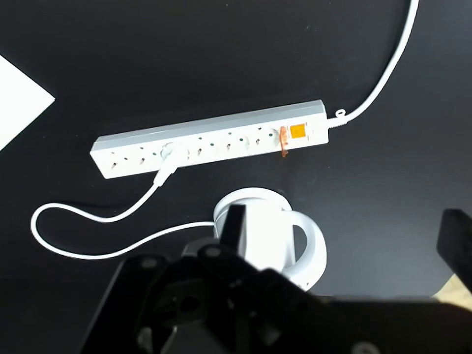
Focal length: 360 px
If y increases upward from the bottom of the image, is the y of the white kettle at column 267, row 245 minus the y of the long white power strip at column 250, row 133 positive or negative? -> Negative
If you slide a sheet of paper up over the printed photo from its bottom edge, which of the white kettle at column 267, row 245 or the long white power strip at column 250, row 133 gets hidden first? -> The white kettle
